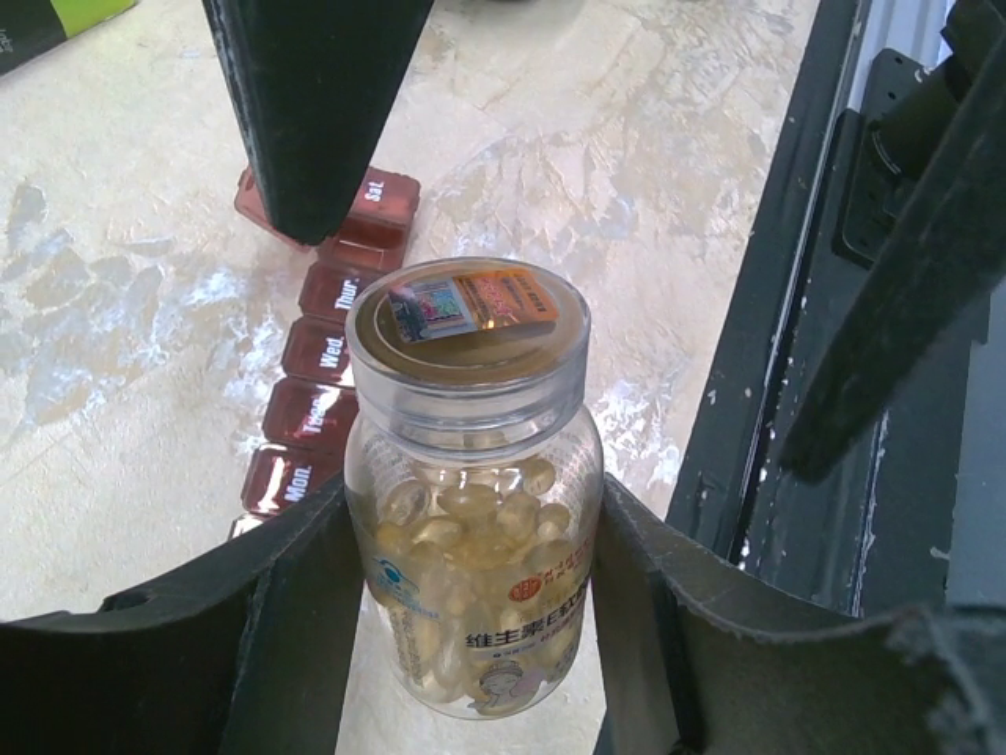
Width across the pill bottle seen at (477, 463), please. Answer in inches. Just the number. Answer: 1.8
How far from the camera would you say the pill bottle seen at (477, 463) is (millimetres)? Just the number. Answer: 96
